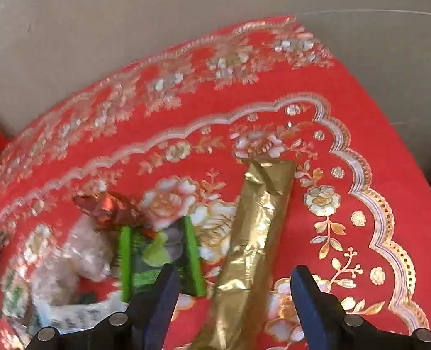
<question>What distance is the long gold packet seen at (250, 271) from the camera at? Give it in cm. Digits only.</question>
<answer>14.3</answer>
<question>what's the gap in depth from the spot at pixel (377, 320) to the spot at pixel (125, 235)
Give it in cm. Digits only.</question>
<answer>8.0</answer>
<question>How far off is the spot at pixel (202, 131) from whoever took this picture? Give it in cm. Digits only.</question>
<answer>27.5</answer>
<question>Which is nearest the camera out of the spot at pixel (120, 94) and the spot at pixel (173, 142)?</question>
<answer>spot at pixel (173, 142)</answer>
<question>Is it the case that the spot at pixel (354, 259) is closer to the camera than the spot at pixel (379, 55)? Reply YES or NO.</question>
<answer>YES.</answer>
